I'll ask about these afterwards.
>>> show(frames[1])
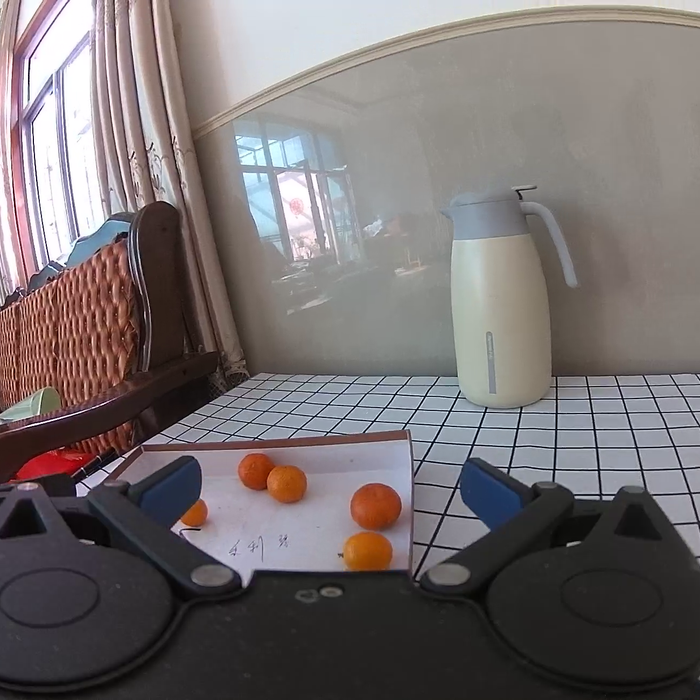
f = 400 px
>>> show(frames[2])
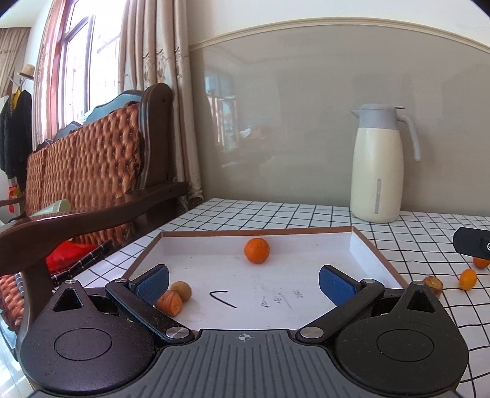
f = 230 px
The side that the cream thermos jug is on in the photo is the right.
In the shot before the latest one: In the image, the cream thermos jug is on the right.
